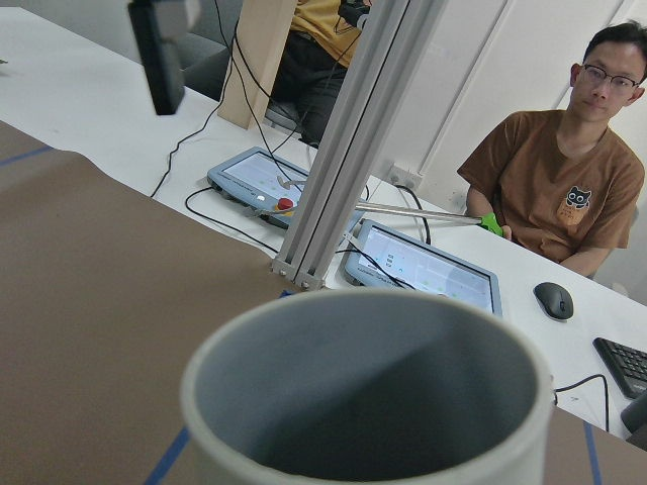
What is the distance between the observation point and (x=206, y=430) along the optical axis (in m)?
0.101

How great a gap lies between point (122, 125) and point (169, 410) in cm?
78.5

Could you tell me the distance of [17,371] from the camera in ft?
1.250

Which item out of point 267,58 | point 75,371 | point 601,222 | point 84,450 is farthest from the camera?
point 601,222

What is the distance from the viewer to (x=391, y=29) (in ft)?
1.428

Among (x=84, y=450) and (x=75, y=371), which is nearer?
(x=84, y=450)

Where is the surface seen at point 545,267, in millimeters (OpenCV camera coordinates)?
(553, 66, 1172)

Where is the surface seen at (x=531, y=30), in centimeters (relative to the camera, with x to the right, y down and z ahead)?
(91.4, -93.2, 206.6)

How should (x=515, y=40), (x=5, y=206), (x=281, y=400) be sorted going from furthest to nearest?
(x=515, y=40), (x=5, y=206), (x=281, y=400)

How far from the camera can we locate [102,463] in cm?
34.7

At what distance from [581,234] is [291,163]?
0.950 metres

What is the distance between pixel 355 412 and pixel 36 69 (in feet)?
4.065

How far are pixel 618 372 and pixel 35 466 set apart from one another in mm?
933

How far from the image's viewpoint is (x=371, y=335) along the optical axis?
0.147 meters

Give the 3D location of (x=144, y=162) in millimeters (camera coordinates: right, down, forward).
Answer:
(-353, -154, 914)

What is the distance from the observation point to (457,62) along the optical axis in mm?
2203

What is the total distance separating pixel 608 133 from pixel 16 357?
1.569 metres

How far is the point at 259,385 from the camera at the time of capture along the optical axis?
5.44 inches

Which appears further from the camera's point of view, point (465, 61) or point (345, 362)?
point (465, 61)

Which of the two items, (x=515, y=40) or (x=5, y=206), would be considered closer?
(x=5, y=206)

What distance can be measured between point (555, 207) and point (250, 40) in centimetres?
102.6

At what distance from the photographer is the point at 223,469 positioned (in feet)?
0.322

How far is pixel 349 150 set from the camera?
498 millimetres
